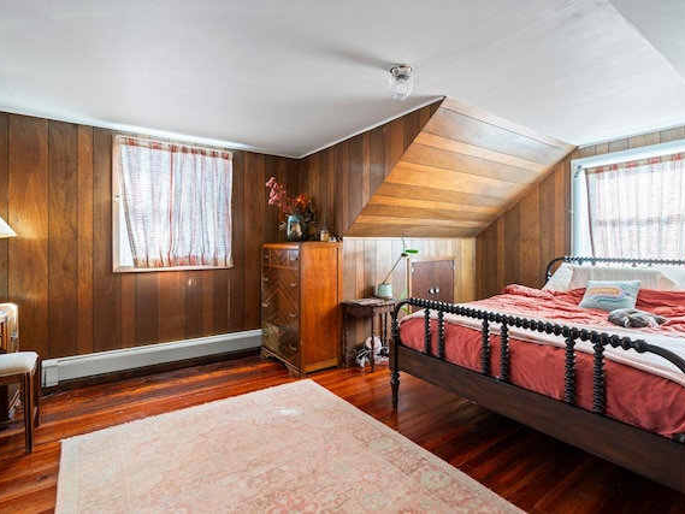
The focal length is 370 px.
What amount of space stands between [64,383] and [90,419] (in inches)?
34.1

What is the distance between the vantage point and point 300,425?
241cm

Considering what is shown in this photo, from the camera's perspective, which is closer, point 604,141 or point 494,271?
point 604,141

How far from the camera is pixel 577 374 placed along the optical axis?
1.67 metres

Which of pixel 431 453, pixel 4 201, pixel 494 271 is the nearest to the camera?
pixel 431 453

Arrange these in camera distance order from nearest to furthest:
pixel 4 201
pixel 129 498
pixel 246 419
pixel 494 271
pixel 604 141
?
pixel 129 498 → pixel 246 419 → pixel 4 201 → pixel 604 141 → pixel 494 271

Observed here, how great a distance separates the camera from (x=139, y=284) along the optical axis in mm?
3544

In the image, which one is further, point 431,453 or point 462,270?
point 462,270

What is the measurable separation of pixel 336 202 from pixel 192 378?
7.12ft

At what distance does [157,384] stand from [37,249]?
149 centimetres

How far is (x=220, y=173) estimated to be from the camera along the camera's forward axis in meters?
3.91

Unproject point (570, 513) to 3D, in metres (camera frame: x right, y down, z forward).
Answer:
(1.01, 1.13, 1.59)

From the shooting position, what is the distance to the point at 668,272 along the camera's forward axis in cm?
294

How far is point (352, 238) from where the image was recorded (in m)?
3.72

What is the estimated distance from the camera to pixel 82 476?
1.95m

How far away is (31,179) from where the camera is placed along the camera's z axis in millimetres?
3077

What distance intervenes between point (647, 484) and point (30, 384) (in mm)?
3387

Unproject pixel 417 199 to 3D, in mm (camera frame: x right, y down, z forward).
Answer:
(728, -561, 3537)

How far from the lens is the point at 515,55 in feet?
6.64

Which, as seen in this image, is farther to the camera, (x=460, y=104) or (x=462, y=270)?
(x=462, y=270)

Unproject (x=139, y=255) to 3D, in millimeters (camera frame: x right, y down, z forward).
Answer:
(-1907, -11, 3496)

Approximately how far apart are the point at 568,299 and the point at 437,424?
172 centimetres

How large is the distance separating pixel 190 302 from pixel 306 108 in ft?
7.44
